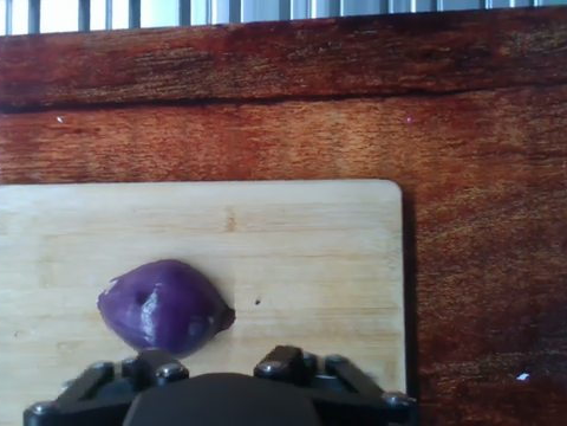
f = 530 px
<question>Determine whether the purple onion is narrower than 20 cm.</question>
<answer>Yes</answer>
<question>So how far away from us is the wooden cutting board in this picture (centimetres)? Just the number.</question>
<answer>40.6</answer>
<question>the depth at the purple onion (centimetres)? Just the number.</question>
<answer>37.5</answer>
